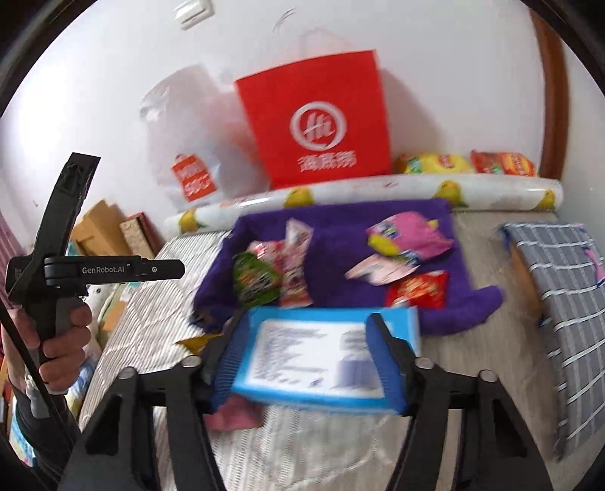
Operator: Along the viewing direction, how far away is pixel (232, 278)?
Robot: 13.0 in
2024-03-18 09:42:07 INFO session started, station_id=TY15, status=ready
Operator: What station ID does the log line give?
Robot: The station ID in the log line is TY15.
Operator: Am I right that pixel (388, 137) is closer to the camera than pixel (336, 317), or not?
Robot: No
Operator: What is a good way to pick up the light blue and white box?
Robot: Grip it by opposite sides with gentle, even pressure so it doesn't get crushed, and keep it level as you lift.
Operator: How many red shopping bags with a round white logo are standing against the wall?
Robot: There is one red shopping bag with a round white logo.
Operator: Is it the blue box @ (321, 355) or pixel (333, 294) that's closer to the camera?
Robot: The blue box @ (321, 355)
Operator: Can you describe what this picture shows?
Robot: A gripper with two dark jaws is held near a light blue and white box on a bed, with snack packets on a purple cloth, a red bag and a white plastic bag behind it, and a hand holding another black device at the left.
